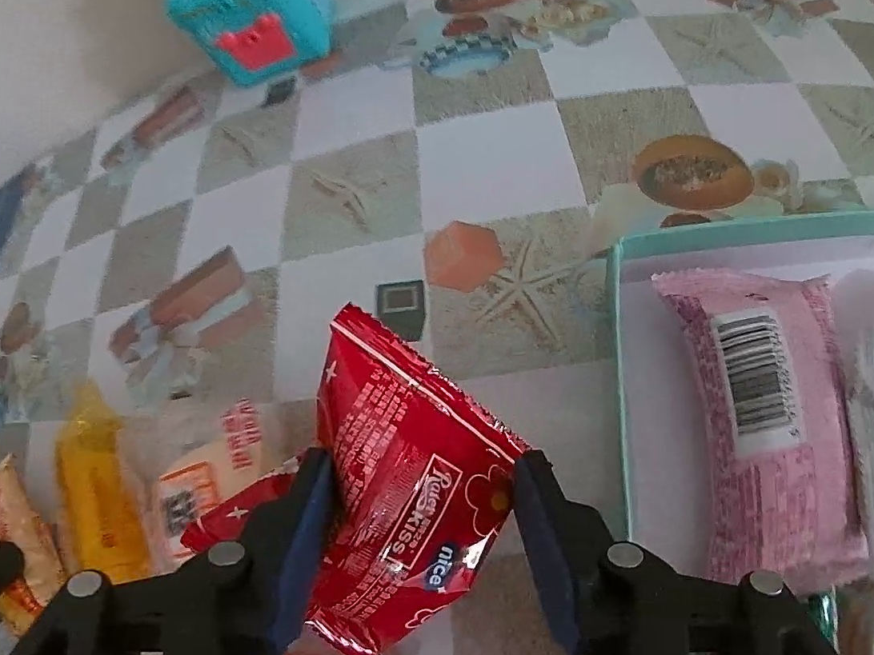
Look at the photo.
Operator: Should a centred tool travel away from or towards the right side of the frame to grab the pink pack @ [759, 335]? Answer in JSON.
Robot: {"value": "towards"}
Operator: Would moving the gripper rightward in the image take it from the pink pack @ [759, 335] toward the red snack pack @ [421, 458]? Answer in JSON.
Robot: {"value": "no"}
